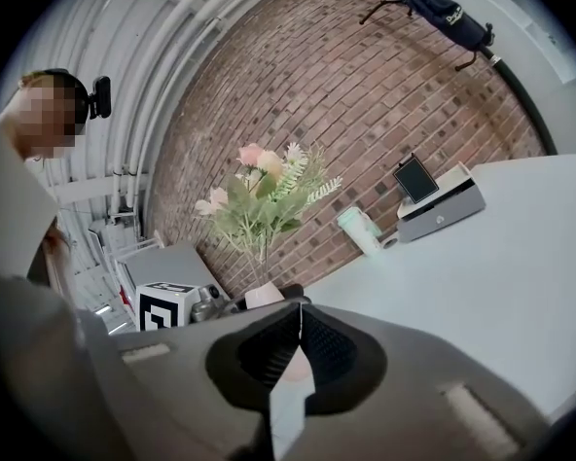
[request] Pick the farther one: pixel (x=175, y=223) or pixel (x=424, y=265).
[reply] pixel (x=175, y=223)
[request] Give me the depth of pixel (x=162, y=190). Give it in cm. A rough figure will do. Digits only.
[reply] 125
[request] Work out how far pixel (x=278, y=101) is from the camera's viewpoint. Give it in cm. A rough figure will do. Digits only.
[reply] 59
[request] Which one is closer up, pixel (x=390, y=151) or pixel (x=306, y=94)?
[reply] pixel (x=390, y=151)
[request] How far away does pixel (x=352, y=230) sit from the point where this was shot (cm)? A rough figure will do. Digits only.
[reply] 50
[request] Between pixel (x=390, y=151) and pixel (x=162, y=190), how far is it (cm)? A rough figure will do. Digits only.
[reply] 187
